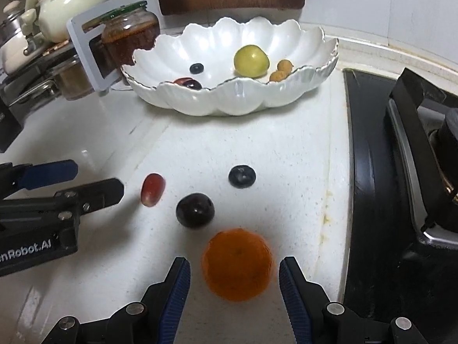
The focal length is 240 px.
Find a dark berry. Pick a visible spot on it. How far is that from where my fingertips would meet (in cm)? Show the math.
Where the fingertips would meet: pixel (236, 264), depth ≈ 12.9 cm
Dark berry: pixel (195, 210), depth ≈ 17.0 cm
Ahead = object depth - fingertip depth = 17.0 - 12.9 = 4.1 cm
Right of the fingertips ≈ -2.9 cm
Down from the fingertips ≈ -2.8 cm
Distance = √(ahead² + right² + down²) = √(4.1² + (-2.9)² + (-2.8)²) = 5.7 cm
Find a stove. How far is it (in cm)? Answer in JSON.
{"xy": [418, 217], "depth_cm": 14.9}
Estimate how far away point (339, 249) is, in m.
0.160
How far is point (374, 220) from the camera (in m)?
0.165
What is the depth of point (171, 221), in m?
0.192
